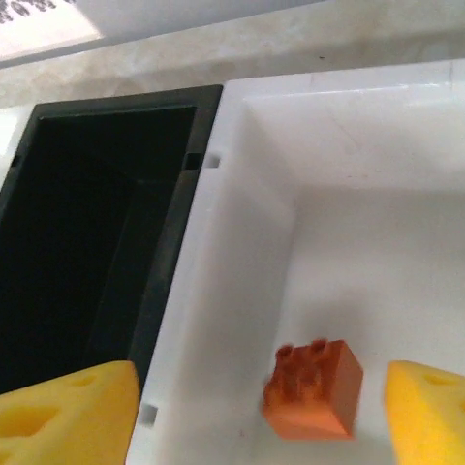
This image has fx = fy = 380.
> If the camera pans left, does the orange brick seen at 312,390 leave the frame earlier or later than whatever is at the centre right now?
earlier
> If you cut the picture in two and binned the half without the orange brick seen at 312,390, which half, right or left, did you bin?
left
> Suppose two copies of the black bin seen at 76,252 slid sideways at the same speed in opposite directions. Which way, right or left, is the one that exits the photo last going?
right
